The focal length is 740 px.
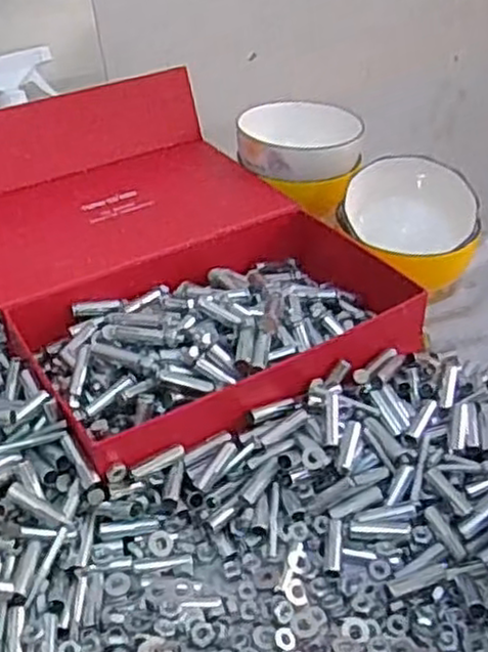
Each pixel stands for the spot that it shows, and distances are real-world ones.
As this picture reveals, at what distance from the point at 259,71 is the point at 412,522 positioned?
68.2cm

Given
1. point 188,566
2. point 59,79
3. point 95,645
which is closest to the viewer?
point 95,645

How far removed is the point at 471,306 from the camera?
0.71 meters

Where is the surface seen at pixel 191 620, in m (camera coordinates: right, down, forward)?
(-0.031, 0.178, 0.442)

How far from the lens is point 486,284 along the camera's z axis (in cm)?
73.7

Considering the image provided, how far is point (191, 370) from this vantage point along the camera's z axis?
20.67 inches

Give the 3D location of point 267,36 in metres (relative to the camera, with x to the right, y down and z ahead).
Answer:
(0.030, -0.375, 0.974)

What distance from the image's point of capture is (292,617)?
450mm

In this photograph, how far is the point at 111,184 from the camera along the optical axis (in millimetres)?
820

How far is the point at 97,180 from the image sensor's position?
0.81 meters

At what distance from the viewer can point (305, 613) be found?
45.3cm

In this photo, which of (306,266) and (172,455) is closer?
(172,455)

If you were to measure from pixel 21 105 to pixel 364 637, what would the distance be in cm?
59.6

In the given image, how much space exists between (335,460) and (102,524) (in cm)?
16.4

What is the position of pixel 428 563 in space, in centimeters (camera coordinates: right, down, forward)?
(11.8, 15.2, 47.4)

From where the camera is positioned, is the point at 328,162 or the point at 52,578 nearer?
the point at 52,578

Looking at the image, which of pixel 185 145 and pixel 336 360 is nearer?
pixel 336 360

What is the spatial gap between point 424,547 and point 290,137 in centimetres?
46.9

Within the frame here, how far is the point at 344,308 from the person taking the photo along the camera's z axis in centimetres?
64.8

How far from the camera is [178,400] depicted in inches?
20.36

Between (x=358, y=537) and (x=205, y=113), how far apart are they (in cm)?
63.7

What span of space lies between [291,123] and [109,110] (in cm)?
19.4

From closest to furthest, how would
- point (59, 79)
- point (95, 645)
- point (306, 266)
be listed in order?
point (95, 645)
point (306, 266)
point (59, 79)
